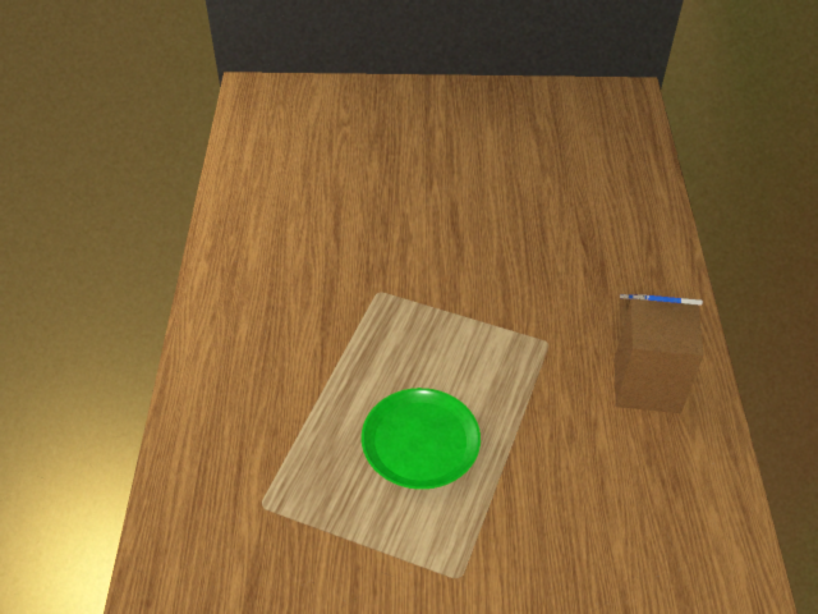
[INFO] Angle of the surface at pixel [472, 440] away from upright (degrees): 63
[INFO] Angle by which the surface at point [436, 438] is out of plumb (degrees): 90
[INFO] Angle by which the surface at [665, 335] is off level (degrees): 0
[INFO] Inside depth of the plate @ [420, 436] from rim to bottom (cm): 0.7
